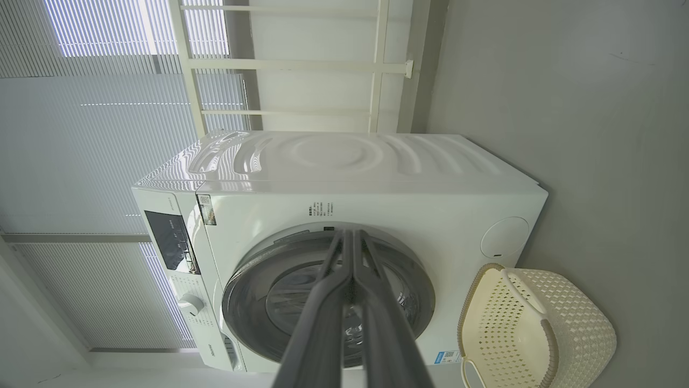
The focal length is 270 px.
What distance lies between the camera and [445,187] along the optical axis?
1.661ft

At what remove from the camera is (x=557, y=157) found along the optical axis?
0.518 metres

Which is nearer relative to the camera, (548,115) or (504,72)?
(548,115)

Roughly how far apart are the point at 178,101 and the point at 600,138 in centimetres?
159.7

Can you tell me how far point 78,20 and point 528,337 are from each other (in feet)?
6.800

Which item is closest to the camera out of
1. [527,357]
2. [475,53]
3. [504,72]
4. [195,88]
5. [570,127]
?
[570,127]

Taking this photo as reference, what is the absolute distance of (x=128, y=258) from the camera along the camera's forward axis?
1733 mm

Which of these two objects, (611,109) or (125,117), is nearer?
(611,109)

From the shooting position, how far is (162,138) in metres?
1.405

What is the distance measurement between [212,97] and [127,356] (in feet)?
7.834

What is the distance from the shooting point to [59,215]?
1573 mm

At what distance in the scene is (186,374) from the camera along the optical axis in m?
2.023

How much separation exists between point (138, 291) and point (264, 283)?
1940 mm

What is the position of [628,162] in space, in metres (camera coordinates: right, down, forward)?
(0.427, -0.042, 0.379)

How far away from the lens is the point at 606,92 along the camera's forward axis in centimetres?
41.1

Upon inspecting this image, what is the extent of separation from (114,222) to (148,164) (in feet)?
1.690

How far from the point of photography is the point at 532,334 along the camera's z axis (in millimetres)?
583

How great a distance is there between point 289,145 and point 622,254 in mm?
668

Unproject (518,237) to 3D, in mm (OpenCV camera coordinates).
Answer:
(367, 99, 551)

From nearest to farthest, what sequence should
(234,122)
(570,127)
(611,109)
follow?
(611,109)
(570,127)
(234,122)

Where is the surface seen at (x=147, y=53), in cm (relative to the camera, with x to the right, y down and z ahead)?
(-93.9, -65.5, 123.1)

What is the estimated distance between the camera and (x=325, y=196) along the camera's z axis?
18.94 inches

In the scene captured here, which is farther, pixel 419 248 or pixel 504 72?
pixel 504 72
